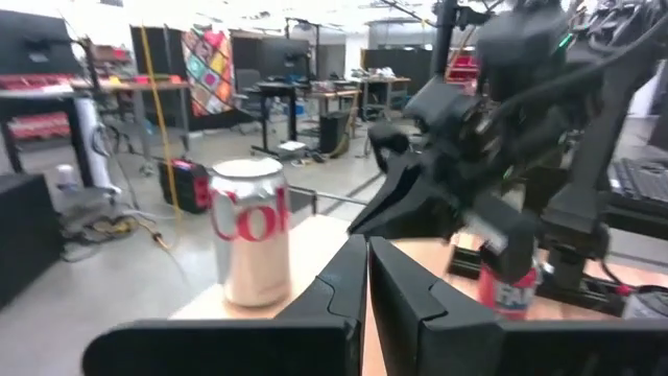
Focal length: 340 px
Between the spot at pixel (354, 267) and the spot at pixel (464, 299), how far is it?
Options: 2.1 in | 0.5 in | 1.0 in | 4.3 in
1.0 in
I'd like the distance from the camera to the spot at pixel (354, 267).
Options: 0.4 in | 3.1 in | 1.6 in | 0.8 in
3.1 in
what depth is the spot at pixel (506, 225) at
Options: 12.8 in | 19.5 in | 8.4 in
8.4 in
Does the spot at pixel (464, 299) lie farther from the camera than the spot at pixel (133, 286)?
Options: Yes | No
No
Estimate depth: the spot at pixel (565, 108).
Options: 6.0 in | 11.3 in | 3.1 in
11.3 in
I'm checking: the spot at pixel (361, 185) further than 70 in from the camera?
Options: Yes | No
Yes
